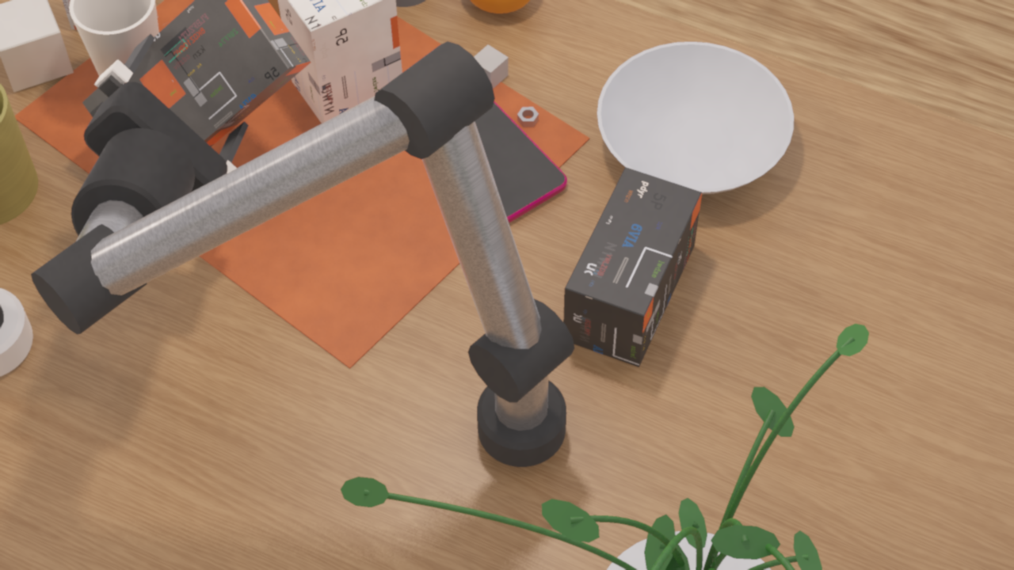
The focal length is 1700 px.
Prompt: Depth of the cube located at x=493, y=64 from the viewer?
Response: From the lens, the cube located at x=493, y=64 is about 150 cm away.

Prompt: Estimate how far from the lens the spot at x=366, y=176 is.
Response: The distance from the camera to the spot at x=366, y=176 is 146 cm.

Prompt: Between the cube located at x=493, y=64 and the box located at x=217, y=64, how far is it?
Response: As the crow flies, the box located at x=217, y=64 to the cube located at x=493, y=64 is 26 cm.

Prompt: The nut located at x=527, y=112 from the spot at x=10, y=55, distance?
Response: The 3D distance between the nut located at x=527, y=112 and the spot at x=10, y=55 comes to 45 cm.

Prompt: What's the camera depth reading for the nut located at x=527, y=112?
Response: From where the picture was taken, the nut located at x=527, y=112 is about 149 cm away.

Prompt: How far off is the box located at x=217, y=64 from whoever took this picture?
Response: The depth of the box located at x=217, y=64 is 135 cm.

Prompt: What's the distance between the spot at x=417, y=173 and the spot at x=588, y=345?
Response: As the crow flies, the spot at x=417, y=173 to the spot at x=588, y=345 is 23 cm.

